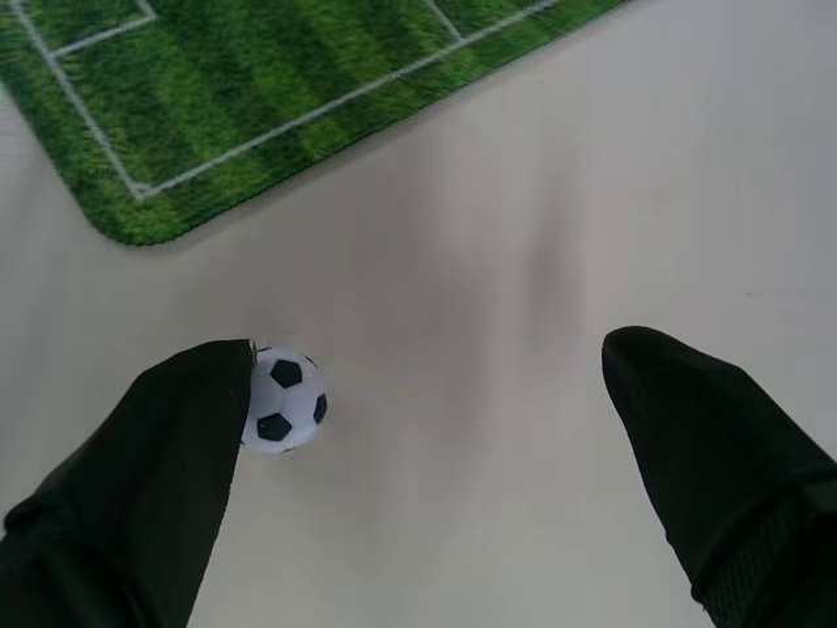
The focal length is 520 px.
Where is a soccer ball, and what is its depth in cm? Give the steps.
Location: (284, 399)
Edge pixels: (279, 453), (295, 354)
Apparent size = √((295 - 279)² + (453 - 354)²) = 100 px
Physical size ≈ 2.0 cm
Depth = focal length × physical size / apparent size = 520 × 2.0 / 100 = 10.4 cm
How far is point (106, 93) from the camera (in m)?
0.134
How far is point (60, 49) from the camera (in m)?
0.135
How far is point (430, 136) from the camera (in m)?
0.152
